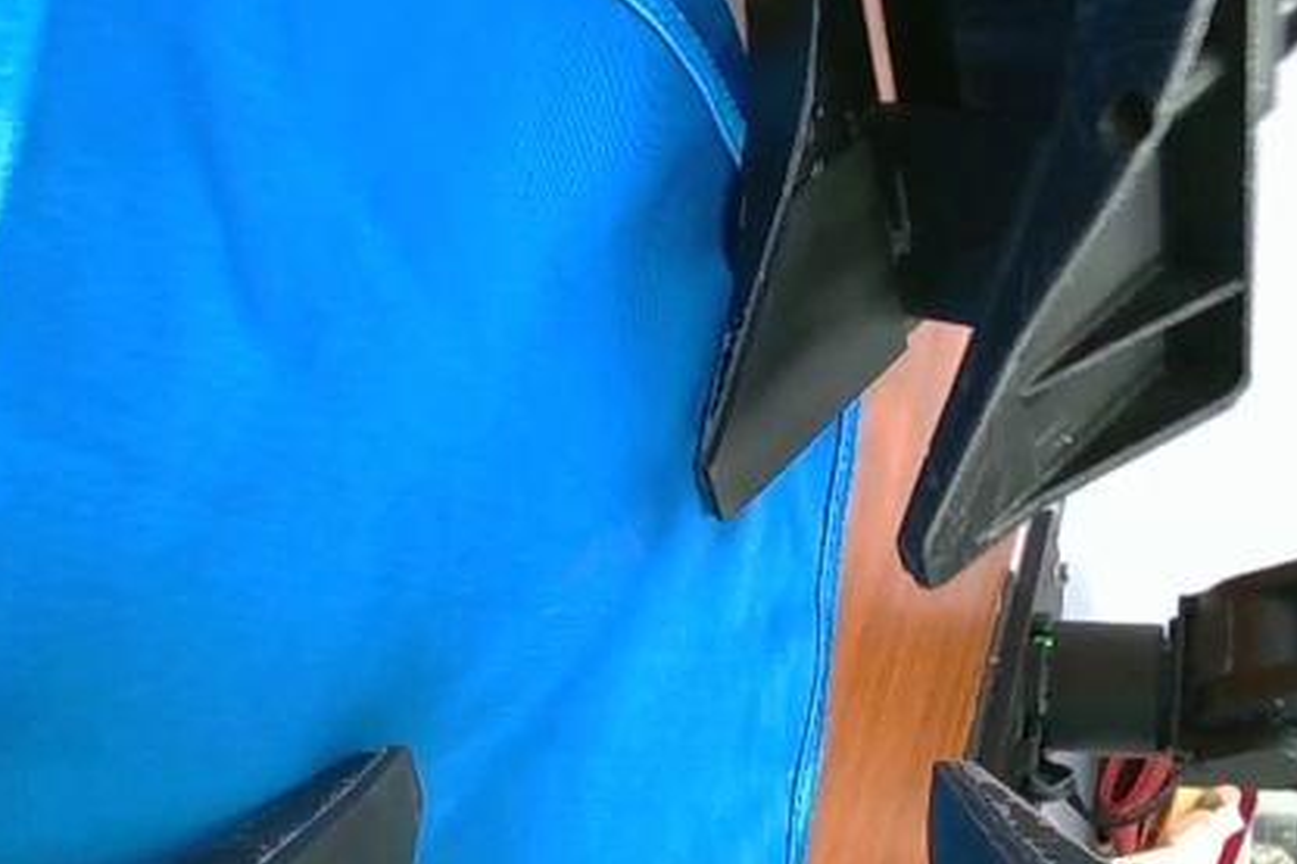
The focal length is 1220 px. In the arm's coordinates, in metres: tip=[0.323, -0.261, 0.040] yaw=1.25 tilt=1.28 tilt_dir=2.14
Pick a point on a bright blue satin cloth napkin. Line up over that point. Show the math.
Bright blue satin cloth napkin: at (222, 276)
Spot straight below the gripper: (440, 762)
Gap right in the image ≈ -0.040 m
Gap up in the image ≈ 0.056 m
Image right, in the arm's axes = (cos(yaw), sin(yaw)) = (cos(1.25), sin(1.25)) = (0.315, 0.949)
Image up, in the arm's axes = (-sin(yaw), cos(yaw)) = (-0.949, 0.315)
Move = gap right · image right + gap up · image up = -0.040 · (0.315, 0.949) + 0.056 · (-0.949, 0.315) = (-0.066, -0.020) m
Target = tip + move = (0.323, -0.261) + (-0.066, -0.020) = (0.257, -0.281) m
Distance to move = √((-0.066)² + (-0.020)²) = 0.069 m
Lined up before the move (within 0.02 m)? 0.069 ≥ 0.02, so no
